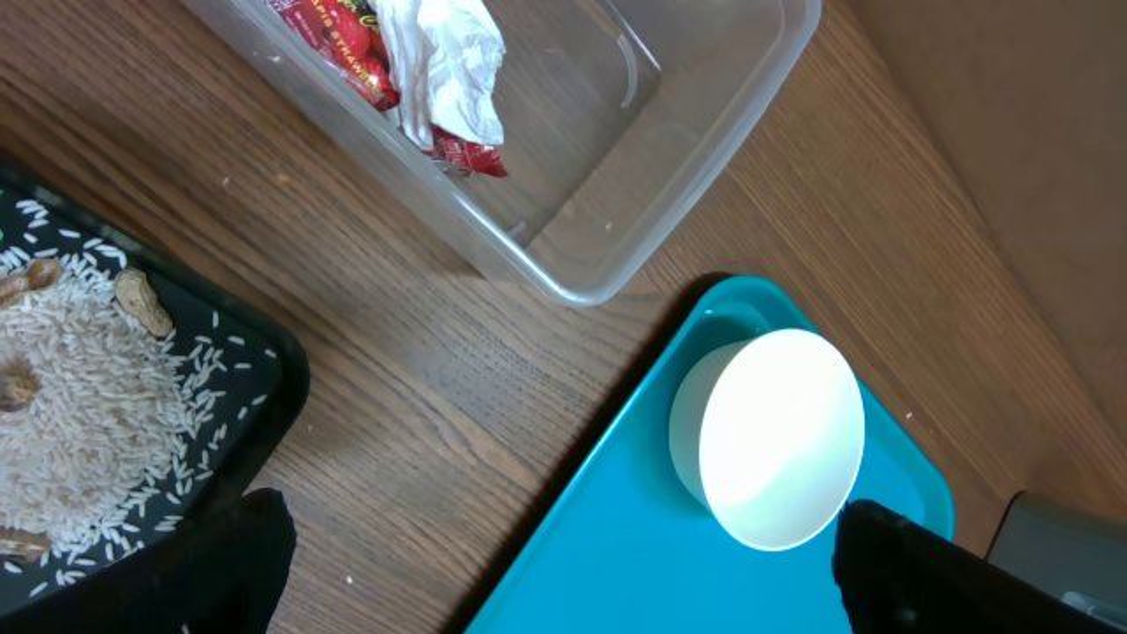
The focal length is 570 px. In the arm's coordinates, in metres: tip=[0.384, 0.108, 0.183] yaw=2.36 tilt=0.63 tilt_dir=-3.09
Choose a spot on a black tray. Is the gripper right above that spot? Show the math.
Black tray: pixel (275, 377)
Where the gripper would land: (384, 386)
Gap right in the picture ~ -0.046 m
Gap up in the picture ~ 0.007 m
Picture right, in the arm's axes = (cos(yaw), sin(yaw)) = (cos(2.36), sin(2.36)) = (-0.710, 0.704)
Picture up, in the arm's axes = (-sin(yaw), cos(yaw)) = (-0.704, -0.710)
Move = gap right * picture right + gap up * picture up = -0.046 * (-0.710, 0.704) + 0.007 * (-0.704, -0.710) = (0.028, -0.037) m
Goal = tip + move = (0.384, 0.108) + (0.028, -0.037) = (0.412, 0.071) m
Length of the move = sqrt(0.028**2 + (-0.037)**2) = 0.046 m
Lined up (within 0.02 m)? 0.046 >= 0.02, so no
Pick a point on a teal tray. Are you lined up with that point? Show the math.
Teal tray: pixel (627, 566)
Where the gripper would land: (384, 386)
Gap right in the picture ~ 0.133 m
Gap up in the picture ~ -0.109 m
Picture right, in the arm's axes = (cos(yaw), sin(yaw)) = (cos(2.36), sin(2.36)) = (-0.710, 0.704)
Picture up, in the arm's axes = (-sin(yaw), cos(yaw)) = (-0.704, -0.710)
Move = gap right * picture right + gap up * picture up = 0.133 * (-0.710, 0.704) + (-0.109) * (-0.704, -0.710) = (-0.018, 0.171) m
Goal = tip + move = (0.384, 0.108) + (-0.018, 0.171) = (0.366, 0.279) m
Length of the move = sqrt((-0.018)**2 + 0.171**2) = 0.172 m
Lined up (within 0.02 m)? 0.172 >= 0.02, so no
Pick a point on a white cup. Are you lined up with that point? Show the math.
White cup: pixel (768, 411)
Where the gripper would land: (384, 386)
Gap right in the picture ~ 0.219 m
Gap up in the picture ~ -0.023 m
Picture right, in the arm's axes = (cos(yaw), sin(yaw)) = (cos(2.36), sin(2.36)) = (-0.710, 0.704)
Picture up, in the arm's axes = (-sin(yaw), cos(yaw)) = (-0.704, -0.710)
Move = gap right * picture right + gap up * picture up = 0.219 * (-0.710, 0.704) + (-0.023) * (-0.704, -0.710) = (-0.139, 0.171) m
Goal = tip + move = (0.384, 0.108) + (-0.139, 0.171) = (0.245, 0.279) m
Length of the move = sqrt((-0.139)**2 + 0.171**2) = 0.220 m
Lined up (within 0.02 m)? 0.220 >= 0.02, so no
